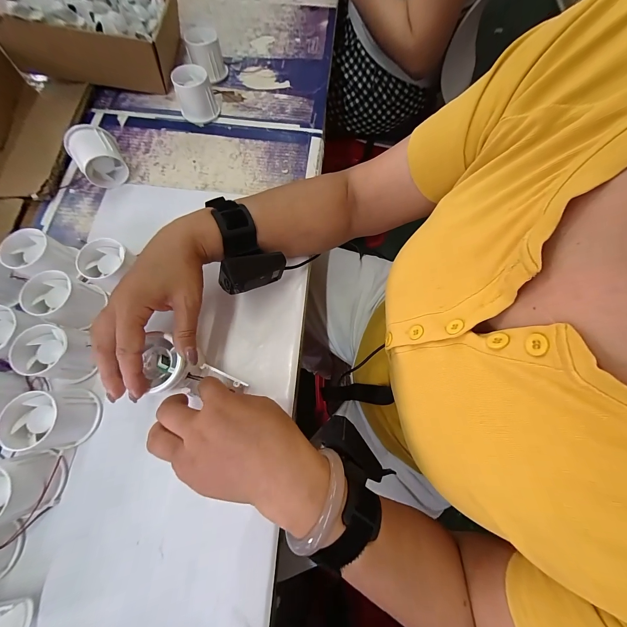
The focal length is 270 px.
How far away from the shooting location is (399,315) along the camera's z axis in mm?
242

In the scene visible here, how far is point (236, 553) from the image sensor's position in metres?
0.26

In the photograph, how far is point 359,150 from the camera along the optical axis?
2.818ft

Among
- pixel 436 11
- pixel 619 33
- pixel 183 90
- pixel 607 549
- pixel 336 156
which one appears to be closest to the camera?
pixel 607 549

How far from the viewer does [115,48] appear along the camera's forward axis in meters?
0.38

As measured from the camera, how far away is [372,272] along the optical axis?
483mm

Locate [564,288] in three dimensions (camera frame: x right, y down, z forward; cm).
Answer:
(13.8, -1.4, 14.8)

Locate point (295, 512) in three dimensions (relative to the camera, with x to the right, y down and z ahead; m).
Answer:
(-0.012, 0.135, 0.182)

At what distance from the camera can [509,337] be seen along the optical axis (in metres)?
0.17

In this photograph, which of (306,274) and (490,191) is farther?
(306,274)

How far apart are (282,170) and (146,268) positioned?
25.9 cm

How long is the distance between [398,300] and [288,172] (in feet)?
0.88

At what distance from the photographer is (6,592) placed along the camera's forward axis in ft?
0.79

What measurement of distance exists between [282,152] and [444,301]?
1.113 feet

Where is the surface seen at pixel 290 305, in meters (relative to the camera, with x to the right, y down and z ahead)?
(-0.029, -0.010, 0.335)

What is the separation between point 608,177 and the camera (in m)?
0.14

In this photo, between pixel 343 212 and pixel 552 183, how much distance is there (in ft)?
0.64

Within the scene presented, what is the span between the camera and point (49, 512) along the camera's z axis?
25.8 cm

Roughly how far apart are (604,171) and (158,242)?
0.995 ft

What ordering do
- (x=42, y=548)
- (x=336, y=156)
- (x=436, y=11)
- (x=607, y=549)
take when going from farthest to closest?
(x=336, y=156) → (x=436, y=11) → (x=42, y=548) → (x=607, y=549)

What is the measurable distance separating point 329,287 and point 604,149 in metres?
0.36

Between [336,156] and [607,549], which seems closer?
[607,549]

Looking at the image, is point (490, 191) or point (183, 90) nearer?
point (490, 191)
